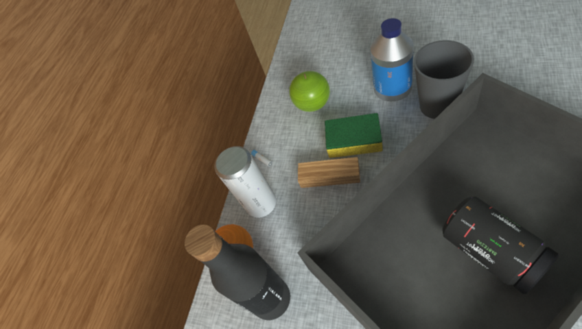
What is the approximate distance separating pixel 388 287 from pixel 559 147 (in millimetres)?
317

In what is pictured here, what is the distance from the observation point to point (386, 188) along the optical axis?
0.555m

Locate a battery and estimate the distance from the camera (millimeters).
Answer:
(261, 157), 664 millimeters

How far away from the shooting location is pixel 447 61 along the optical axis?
602 mm

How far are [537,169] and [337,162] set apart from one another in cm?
28.5

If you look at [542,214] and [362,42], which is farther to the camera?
[362,42]

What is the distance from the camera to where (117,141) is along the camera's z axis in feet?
2.573

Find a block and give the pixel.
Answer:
[329,173]

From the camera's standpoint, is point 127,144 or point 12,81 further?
point 127,144

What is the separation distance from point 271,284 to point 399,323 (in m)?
0.172

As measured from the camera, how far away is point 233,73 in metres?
1.249

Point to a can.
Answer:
(246,181)

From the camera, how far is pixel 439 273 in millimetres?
504

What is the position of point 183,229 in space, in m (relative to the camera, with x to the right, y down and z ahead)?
(-0.289, 0.176, 1.032)

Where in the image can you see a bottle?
(392,62)

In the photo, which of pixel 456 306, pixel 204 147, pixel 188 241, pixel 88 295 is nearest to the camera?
pixel 188 241

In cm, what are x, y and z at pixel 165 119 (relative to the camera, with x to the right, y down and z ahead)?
(-30.5, -10.9, 92.8)

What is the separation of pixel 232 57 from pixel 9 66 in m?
0.729

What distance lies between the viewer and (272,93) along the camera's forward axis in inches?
29.65

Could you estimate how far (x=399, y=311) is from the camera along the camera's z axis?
1.614ft

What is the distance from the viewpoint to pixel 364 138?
23.95 inches
